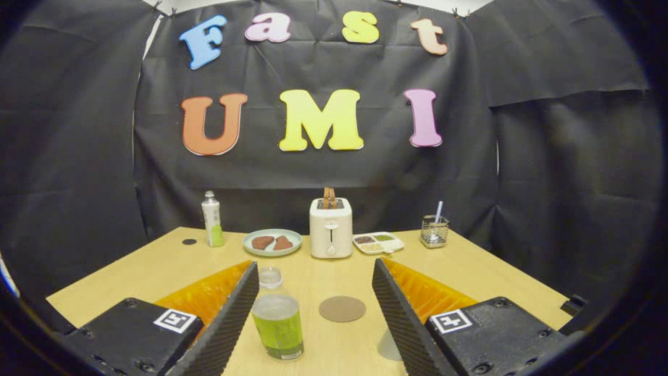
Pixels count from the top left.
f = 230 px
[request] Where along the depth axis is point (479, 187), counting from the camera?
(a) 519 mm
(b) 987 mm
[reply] (b)
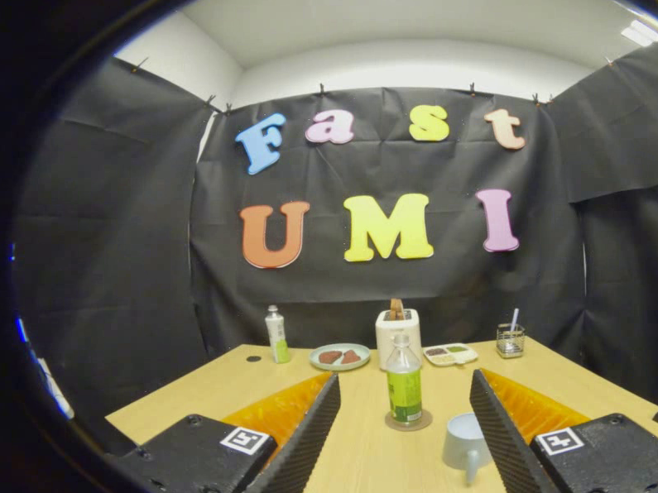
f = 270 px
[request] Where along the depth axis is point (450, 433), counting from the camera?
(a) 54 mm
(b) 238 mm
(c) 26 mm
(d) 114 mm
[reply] (b)
